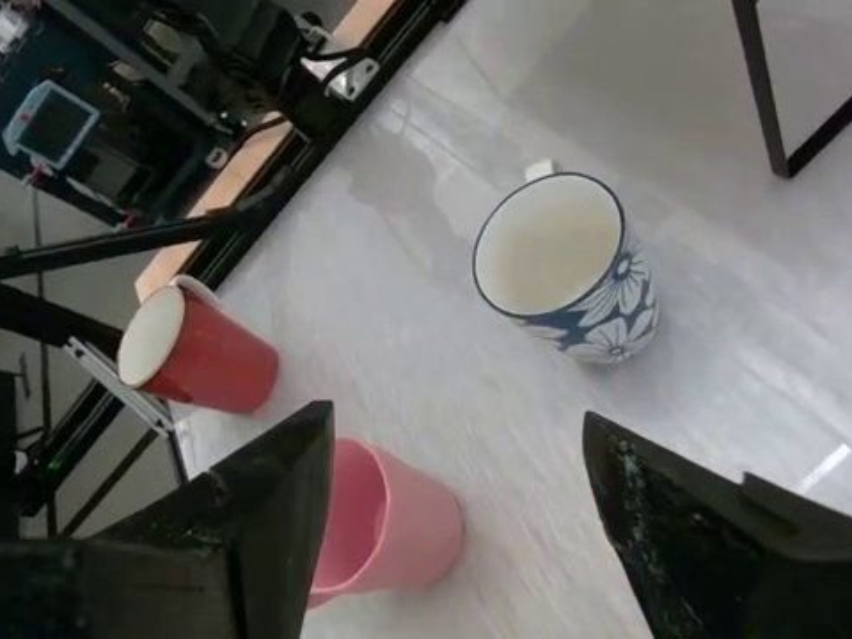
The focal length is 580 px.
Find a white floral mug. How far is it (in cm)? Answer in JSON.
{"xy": [561, 267], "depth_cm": 29.5}
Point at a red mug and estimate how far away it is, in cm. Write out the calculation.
Pixel: (199, 347)
Edges: (133, 317), (274, 388)
Apparent size = sqrt((274 - 133)^2 + (388 - 317)^2) = 158 px
True size ≈ 14.2 cm
Depth = focal length * true size / apparent size = 580 * 14.2 / 158 = 52.1 cm
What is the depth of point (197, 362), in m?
0.483
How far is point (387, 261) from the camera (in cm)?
53.0
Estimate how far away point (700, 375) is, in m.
0.332
